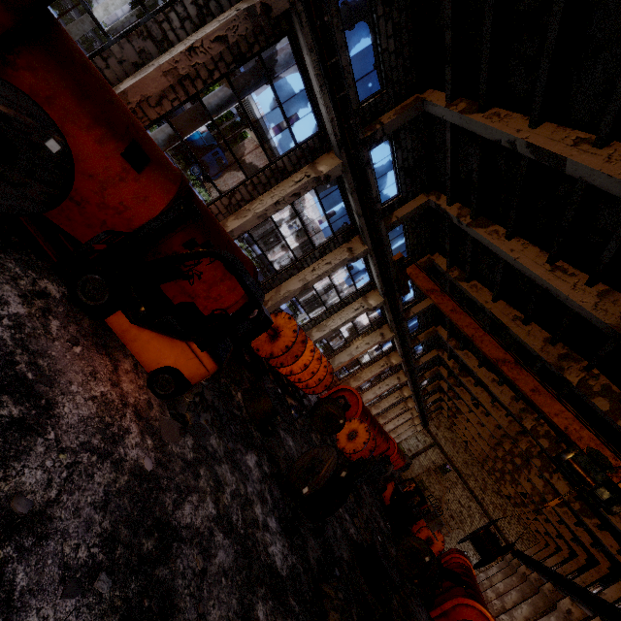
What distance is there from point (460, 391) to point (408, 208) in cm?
2275

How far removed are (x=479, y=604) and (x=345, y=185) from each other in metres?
17.9

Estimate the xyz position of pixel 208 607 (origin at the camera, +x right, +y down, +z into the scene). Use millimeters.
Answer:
(-1274, 3702, 3865)

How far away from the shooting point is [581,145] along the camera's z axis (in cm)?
752

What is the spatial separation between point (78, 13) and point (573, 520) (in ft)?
179

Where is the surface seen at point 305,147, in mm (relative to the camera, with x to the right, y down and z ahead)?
(-185, -5673, 10773)

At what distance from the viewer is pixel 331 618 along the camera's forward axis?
19.9 feet

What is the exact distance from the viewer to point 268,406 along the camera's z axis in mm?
8656

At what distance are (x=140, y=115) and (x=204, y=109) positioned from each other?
1705 mm

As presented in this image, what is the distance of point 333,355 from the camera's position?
854 inches

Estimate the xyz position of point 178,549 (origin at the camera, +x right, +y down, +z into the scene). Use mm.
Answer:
(-1668, 3012, 3910)

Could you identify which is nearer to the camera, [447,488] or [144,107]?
[144,107]

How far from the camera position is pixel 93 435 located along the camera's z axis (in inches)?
147

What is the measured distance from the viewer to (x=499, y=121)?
29.3 feet

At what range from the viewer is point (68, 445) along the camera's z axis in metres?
3.38

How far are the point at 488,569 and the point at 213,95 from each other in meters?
51.2

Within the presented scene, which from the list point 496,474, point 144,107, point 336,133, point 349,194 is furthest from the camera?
point 496,474

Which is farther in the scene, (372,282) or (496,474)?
(496,474)

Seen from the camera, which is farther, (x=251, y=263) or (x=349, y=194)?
(x=349, y=194)

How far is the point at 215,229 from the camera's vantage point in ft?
24.0

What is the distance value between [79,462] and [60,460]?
203 millimetres

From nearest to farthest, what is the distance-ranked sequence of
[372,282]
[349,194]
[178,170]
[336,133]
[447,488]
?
1. [178,170]
2. [336,133]
3. [349,194]
4. [372,282]
5. [447,488]

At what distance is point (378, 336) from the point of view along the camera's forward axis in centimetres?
2147
